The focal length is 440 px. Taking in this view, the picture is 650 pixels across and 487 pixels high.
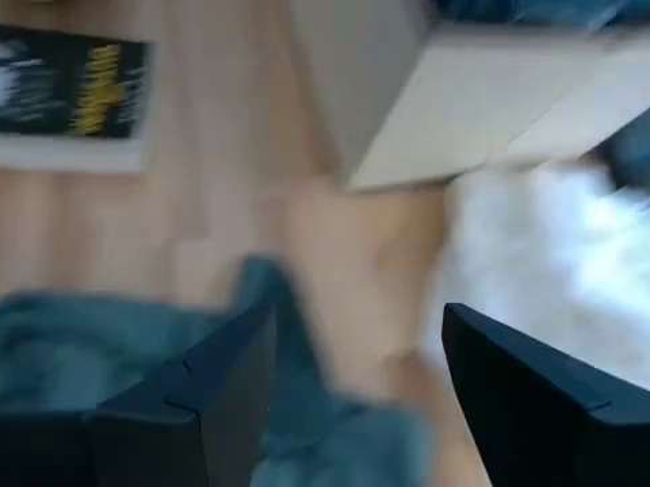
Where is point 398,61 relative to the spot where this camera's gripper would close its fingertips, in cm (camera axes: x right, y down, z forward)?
(4.1, -14.5, 19.3)

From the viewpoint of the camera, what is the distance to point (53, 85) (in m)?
0.386

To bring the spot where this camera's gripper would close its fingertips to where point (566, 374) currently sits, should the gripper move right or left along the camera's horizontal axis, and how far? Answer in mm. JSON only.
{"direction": "right", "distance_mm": 29}

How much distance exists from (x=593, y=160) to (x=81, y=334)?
559mm

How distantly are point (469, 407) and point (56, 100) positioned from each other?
424mm

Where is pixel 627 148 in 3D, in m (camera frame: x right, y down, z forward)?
(0.360, -0.114, 0.520)

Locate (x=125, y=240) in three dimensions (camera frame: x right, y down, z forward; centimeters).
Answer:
(-17.1, -0.3, 37.1)

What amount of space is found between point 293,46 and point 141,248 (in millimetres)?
280

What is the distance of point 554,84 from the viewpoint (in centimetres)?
33.7

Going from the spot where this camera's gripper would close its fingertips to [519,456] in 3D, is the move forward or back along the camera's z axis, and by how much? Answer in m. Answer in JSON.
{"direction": "back", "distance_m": 0.036}

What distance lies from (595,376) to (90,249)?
37.9 cm

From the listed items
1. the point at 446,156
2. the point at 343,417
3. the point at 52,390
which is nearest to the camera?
the point at 52,390

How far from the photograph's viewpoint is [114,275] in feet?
1.177

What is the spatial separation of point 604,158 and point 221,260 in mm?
462

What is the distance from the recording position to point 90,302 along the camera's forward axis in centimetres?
30.9

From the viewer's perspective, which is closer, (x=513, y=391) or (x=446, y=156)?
(x=513, y=391)

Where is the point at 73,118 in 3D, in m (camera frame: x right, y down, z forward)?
(-0.218, -0.109, 0.374)

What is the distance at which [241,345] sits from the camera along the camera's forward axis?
7.8 centimetres

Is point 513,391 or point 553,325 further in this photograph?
point 553,325

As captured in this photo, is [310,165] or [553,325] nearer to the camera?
[553,325]

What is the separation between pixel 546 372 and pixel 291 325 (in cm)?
30.7

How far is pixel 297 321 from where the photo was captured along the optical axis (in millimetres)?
369

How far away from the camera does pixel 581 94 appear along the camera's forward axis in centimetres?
36.0

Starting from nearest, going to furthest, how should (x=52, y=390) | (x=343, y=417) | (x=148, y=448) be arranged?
(x=148, y=448) < (x=52, y=390) < (x=343, y=417)

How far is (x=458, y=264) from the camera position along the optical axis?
15.79 inches

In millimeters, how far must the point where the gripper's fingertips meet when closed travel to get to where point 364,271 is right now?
299

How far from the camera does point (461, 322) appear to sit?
0.305 feet
